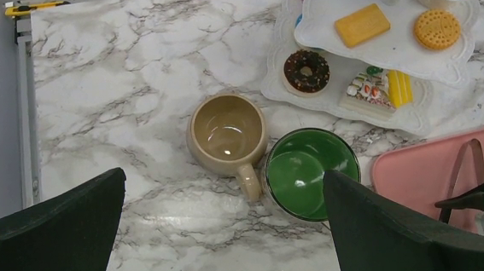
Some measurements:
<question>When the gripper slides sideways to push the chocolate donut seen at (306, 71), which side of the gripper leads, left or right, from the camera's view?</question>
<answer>right</answer>
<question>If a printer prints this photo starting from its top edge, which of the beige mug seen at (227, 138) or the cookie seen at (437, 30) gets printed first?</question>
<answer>the cookie</answer>
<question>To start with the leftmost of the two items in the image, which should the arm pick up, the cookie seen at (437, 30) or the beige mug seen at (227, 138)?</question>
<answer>the beige mug</answer>
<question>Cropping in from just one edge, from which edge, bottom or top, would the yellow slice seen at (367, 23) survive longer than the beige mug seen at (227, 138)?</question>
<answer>bottom</answer>
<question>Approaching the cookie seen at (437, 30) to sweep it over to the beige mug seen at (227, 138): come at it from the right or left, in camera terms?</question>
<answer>right</answer>
